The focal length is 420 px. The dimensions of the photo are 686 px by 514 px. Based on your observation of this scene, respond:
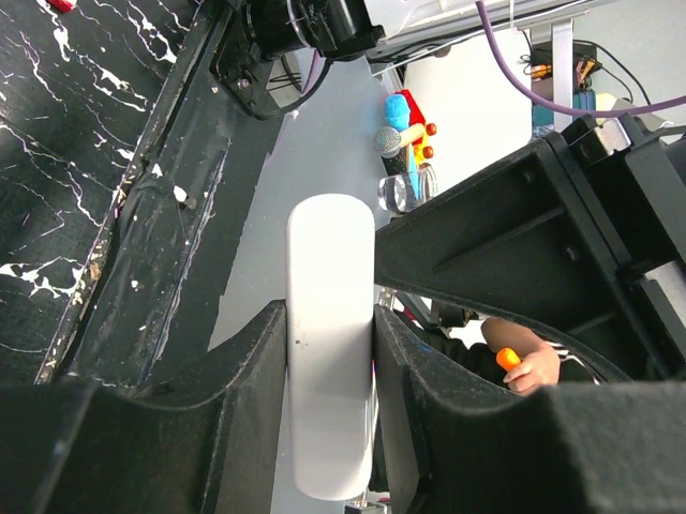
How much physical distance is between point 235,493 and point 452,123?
288.3 centimetres

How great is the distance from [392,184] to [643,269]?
26.49 inches

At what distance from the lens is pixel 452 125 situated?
2.682 metres

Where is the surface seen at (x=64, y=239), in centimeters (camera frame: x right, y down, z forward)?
(-18.5, -1.4, 28.4)

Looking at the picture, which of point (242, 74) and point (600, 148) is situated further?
point (242, 74)

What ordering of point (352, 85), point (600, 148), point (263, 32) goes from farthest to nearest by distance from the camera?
point (352, 85)
point (263, 32)
point (600, 148)

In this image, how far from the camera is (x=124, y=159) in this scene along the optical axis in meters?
0.325

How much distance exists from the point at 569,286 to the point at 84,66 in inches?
13.28

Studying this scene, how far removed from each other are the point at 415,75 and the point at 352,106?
2.815m

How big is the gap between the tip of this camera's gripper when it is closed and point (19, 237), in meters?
0.227

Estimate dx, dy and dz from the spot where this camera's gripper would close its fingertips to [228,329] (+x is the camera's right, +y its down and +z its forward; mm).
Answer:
(-106, 52, 277)

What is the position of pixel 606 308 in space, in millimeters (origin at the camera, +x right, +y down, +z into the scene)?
(91, 16, 140)

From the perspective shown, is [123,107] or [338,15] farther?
[338,15]

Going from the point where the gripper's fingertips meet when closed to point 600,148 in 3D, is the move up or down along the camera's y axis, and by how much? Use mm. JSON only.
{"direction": "up", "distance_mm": 50}

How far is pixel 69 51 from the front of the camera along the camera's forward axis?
289 mm

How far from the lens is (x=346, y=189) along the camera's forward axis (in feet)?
2.208

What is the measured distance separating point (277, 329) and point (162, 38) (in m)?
0.346

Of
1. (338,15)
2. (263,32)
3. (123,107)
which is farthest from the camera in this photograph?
(263,32)

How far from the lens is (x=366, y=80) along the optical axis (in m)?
0.746

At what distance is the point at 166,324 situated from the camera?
35.8 cm

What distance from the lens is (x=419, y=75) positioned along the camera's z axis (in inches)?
124.45

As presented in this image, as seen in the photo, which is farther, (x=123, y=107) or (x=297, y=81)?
(x=297, y=81)

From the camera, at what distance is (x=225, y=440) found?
0.064 metres

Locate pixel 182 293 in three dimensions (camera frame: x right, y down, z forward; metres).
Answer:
(-0.136, 0.030, 0.374)

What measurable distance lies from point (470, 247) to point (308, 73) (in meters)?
0.489

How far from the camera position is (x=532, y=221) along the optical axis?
0.142m

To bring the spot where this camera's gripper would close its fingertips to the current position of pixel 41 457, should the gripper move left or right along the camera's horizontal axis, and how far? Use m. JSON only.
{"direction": "left", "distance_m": 0.019}
